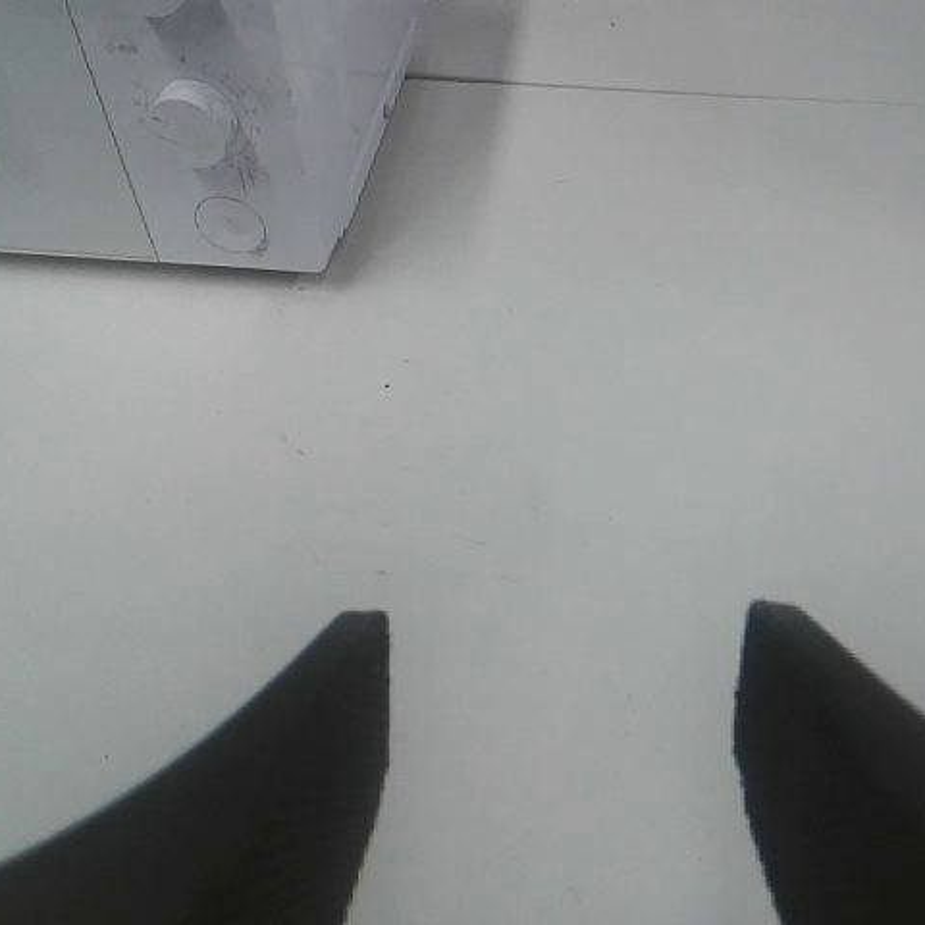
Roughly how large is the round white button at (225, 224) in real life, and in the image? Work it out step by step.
Actual span ≈ 3.5 cm
Edges: (197, 224), (263, 224)
Span in the image = 263 − 197 = 66 px
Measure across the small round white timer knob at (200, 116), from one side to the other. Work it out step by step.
Actual span ≈ 3.3 cm
Edges: (171, 146), (222, 95)
Span in the image = √((222 − 171)² + (146 − 95)²) = 72 px
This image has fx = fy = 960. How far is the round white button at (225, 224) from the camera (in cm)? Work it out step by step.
Distance = focal length × actual span ÷ span in the image = 960 × 3.5 ÷ 66 = 50.9 cm
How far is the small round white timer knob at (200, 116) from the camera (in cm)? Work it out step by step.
Distance = focal length × actual span ÷ span in the image = 960 × 3.3 ÷ 72 = 44.0 cm
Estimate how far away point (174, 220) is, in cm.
50.5
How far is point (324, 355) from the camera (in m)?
0.510
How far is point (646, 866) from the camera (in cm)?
34.6
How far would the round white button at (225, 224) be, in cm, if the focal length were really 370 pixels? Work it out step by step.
Distance = focal length × actual span ÷ span in the image = 370 × 3.5 ÷ 66 = 19.6 cm
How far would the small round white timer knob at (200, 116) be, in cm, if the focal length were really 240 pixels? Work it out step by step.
Distance = focal length × actual span ÷ span in the image = 240 × 3.3 ÷ 72 = 11.0 cm
